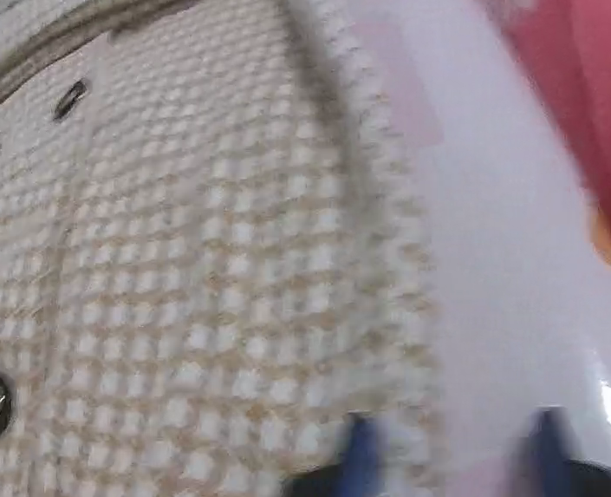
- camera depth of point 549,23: 6.5 inches
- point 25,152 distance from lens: 9.1 inches
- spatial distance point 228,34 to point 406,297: 6.8 inches
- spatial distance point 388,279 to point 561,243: 1.6 inches
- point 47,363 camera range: 6.2 inches
